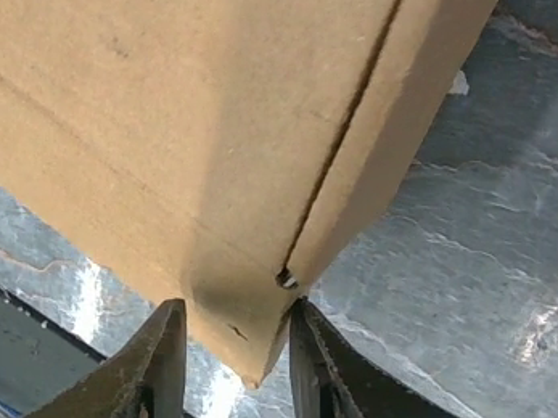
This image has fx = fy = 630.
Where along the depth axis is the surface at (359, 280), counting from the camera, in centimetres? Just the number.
18.3
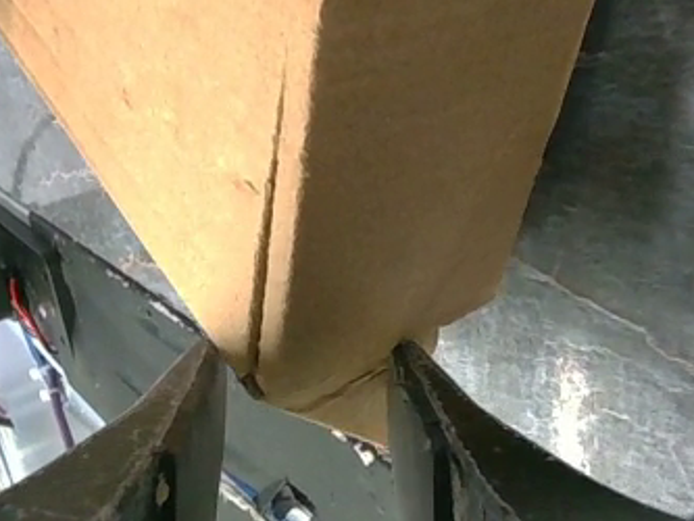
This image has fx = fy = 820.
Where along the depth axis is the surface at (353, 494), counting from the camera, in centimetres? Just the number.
24.9
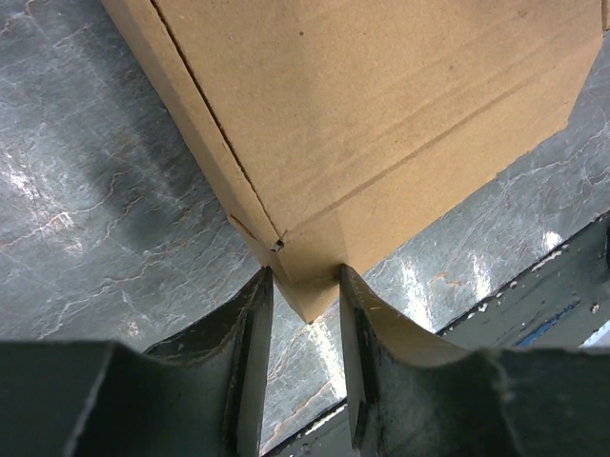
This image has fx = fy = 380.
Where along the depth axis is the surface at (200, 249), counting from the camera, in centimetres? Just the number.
15.9
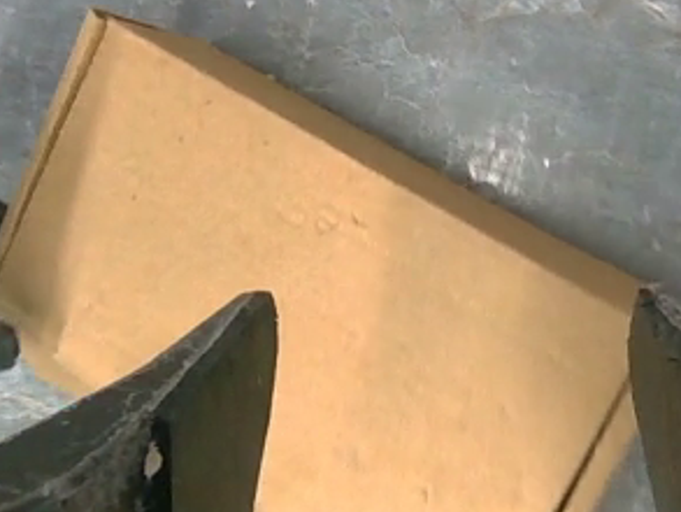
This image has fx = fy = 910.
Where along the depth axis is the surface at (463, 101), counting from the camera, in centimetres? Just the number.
26.4
